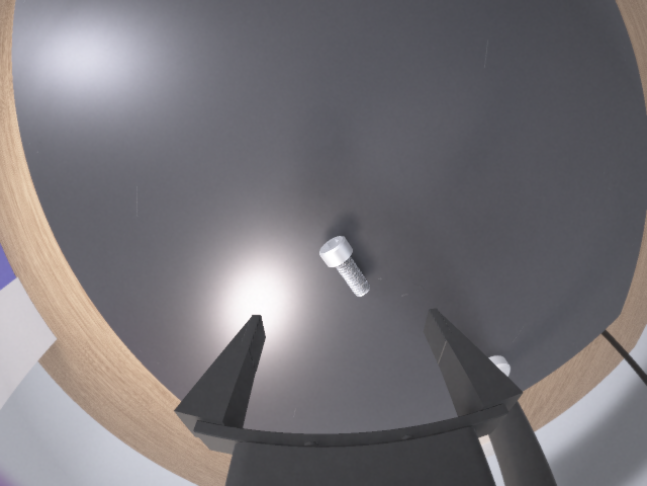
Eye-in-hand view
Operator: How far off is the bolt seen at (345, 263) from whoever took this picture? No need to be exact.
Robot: 8 inches.
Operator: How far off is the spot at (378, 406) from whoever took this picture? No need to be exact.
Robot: 13 inches.
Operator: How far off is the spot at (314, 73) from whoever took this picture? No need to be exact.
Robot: 6 inches.
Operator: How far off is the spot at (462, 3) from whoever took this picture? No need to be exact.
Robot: 5 inches.
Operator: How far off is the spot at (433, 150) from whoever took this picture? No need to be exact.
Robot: 7 inches.
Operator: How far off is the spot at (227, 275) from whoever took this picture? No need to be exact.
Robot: 9 inches.
